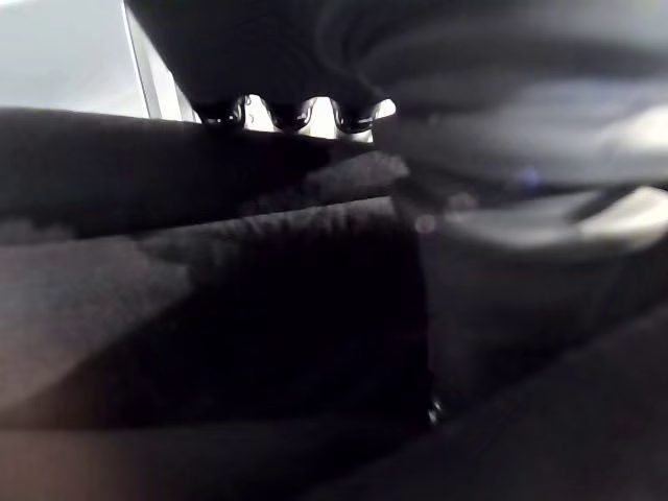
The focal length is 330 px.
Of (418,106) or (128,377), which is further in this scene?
(128,377)

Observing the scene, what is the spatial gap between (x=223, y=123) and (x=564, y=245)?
109 millimetres

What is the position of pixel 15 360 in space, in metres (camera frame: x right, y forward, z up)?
(-0.101, 0.100, -0.028)

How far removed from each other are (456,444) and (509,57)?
0.07 metres

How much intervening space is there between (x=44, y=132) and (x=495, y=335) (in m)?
0.16

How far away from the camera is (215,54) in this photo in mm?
74

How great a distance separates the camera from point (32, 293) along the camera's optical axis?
0.11 metres

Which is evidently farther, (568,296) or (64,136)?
(64,136)

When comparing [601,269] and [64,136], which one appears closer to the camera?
[601,269]

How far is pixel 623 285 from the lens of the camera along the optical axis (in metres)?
0.07

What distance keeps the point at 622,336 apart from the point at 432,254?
0.138 ft

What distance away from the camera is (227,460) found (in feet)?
0.30

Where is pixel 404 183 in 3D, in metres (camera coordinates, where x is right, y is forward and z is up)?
(0.014, 0.075, 0.020)

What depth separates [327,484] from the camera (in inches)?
2.96

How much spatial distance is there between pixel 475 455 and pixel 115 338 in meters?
0.11

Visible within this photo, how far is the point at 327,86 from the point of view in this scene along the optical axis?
0.251 ft

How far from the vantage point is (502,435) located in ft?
0.21

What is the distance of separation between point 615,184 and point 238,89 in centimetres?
8.8

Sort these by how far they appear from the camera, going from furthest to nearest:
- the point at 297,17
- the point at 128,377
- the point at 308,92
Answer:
1. the point at 128,377
2. the point at 308,92
3. the point at 297,17

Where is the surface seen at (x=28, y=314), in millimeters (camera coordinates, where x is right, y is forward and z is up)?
(-103, 107, -14)

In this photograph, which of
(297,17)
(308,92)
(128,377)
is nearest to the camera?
(297,17)

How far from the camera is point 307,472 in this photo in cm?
8.8

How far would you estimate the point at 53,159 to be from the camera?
0.383 feet
